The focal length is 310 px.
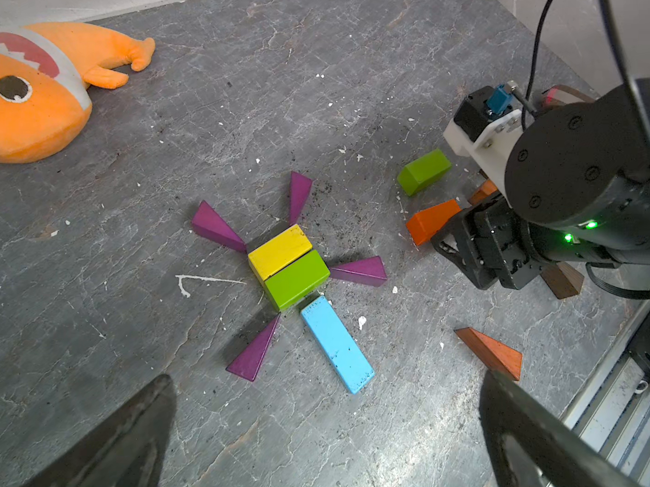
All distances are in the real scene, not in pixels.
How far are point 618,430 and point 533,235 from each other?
10.49 inches

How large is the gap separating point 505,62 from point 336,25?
310 mm

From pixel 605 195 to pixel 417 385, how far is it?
0.798 feet

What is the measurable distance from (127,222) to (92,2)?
0.33 meters

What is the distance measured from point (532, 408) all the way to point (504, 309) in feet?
1.06

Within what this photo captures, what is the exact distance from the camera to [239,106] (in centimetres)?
39.5

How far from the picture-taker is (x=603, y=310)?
1.266ft

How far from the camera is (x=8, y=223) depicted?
30.1 centimetres

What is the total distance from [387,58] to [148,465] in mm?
536

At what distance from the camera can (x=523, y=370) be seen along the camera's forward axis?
34.2 centimetres

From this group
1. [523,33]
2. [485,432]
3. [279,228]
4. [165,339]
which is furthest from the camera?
[523,33]

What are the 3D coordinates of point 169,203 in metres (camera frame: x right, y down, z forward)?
(-0.169, -0.042, 0.335)

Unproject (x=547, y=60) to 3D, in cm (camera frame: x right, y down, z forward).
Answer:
(42.1, -32.5, 55.6)

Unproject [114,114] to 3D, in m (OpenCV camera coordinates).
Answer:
(-0.251, -0.145, 0.359)

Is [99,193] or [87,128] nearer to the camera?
[99,193]

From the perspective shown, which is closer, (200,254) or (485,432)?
(485,432)

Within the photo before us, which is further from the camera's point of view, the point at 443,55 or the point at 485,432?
the point at 443,55

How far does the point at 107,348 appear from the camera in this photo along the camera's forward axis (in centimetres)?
28.2

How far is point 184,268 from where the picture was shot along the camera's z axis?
1.036 feet

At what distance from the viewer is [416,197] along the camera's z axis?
396 millimetres

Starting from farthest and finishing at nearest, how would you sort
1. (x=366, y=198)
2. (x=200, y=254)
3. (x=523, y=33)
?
(x=523, y=33)
(x=366, y=198)
(x=200, y=254)

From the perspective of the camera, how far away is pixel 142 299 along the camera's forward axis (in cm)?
30.0

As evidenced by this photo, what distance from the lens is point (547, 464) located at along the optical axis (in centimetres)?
7.0
